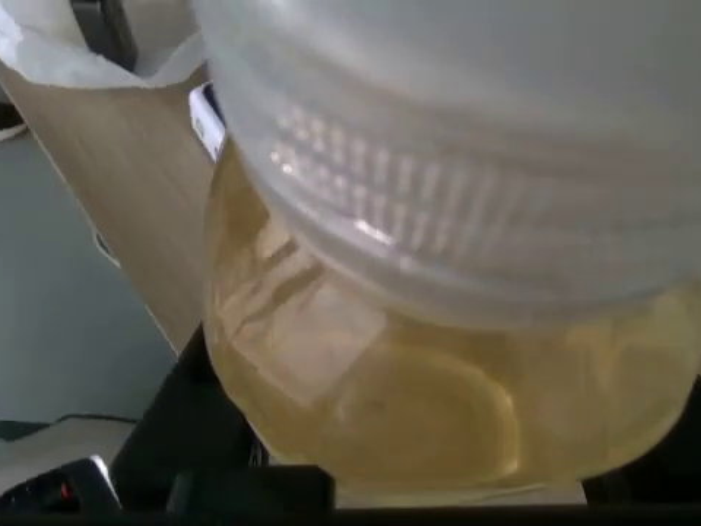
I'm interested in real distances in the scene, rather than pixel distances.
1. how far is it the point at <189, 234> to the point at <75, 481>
Approximately 62.8 centimetres.
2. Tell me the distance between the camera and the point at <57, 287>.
120.6 centimetres, roughly.
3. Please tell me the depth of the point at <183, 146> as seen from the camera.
About 55.4 centimetres.
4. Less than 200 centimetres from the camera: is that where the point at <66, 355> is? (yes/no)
Yes
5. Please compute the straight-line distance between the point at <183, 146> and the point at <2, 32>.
Around 21.2 centimetres.
